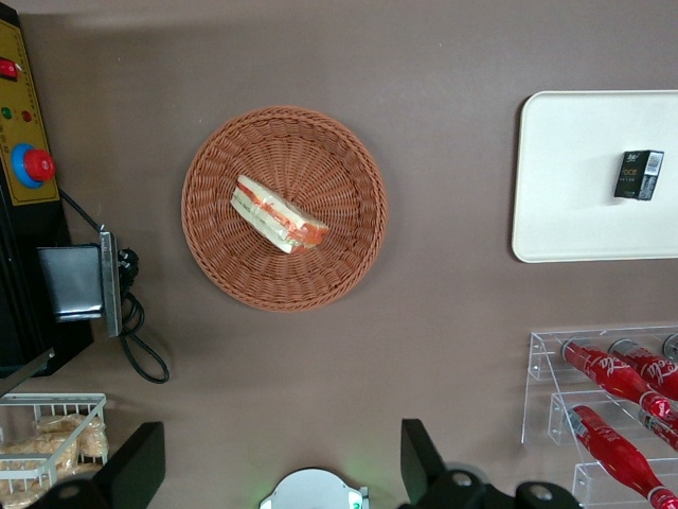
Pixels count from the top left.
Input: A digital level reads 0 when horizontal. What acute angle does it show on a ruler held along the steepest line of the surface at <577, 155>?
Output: 0 degrees
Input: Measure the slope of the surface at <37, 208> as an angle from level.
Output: 86 degrees
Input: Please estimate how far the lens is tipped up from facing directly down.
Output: 13 degrees
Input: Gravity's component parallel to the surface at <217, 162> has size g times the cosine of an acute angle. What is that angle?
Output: 36 degrees
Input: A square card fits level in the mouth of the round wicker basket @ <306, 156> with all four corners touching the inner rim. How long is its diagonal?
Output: 27.4 cm
